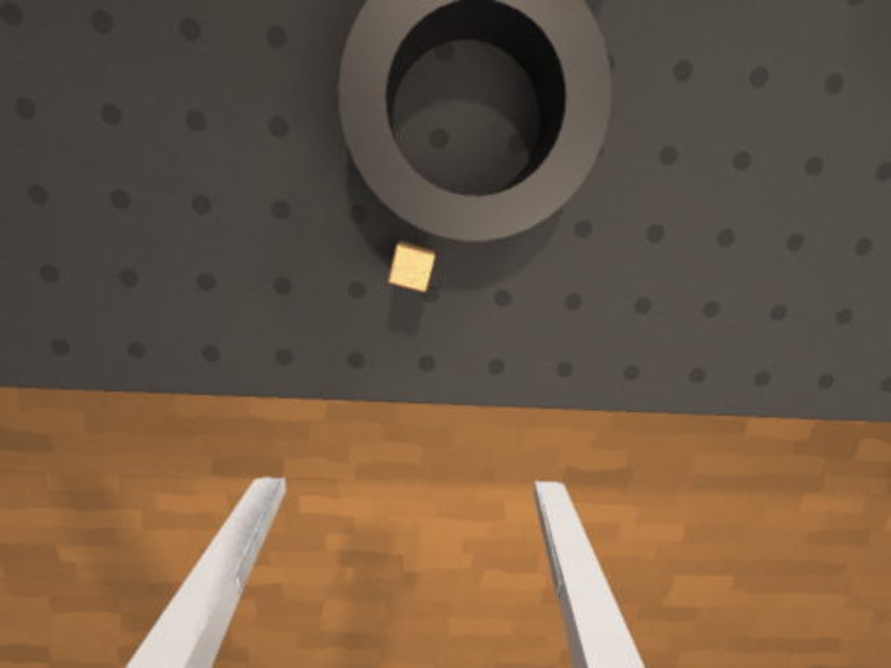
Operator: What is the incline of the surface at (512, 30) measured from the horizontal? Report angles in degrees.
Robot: 90°
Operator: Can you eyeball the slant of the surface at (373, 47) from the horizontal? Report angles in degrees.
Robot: 0°
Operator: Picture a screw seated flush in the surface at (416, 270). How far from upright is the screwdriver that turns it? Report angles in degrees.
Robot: 0°
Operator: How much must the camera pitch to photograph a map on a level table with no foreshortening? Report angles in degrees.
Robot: 15°
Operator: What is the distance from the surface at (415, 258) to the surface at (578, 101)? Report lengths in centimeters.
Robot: 9.6 centimetres
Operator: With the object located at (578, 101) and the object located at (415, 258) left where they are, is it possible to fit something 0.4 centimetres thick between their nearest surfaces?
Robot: yes
